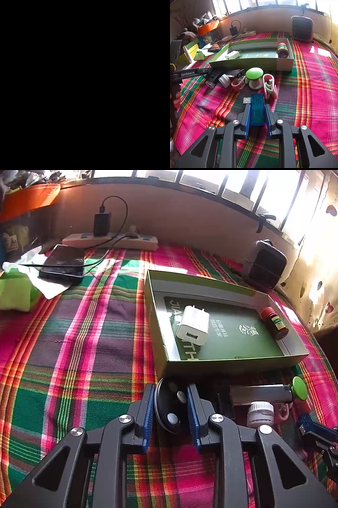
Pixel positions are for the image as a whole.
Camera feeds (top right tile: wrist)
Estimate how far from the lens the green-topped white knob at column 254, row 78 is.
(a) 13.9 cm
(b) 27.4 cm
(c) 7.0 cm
(a) 13.9 cm
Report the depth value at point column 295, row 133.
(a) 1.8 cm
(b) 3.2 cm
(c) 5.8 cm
(c) 5.8 cm
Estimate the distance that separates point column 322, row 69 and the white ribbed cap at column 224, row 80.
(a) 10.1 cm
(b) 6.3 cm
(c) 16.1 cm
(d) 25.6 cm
(d) 25.6 cm
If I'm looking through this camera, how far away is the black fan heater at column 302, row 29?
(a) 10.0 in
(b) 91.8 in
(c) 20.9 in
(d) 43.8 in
(a) 10.0 in
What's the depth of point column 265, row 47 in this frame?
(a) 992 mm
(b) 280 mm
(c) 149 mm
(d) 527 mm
(b) 280 mm
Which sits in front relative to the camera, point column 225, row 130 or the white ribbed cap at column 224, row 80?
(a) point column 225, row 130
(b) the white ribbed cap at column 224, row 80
(a) point column 225, row 130
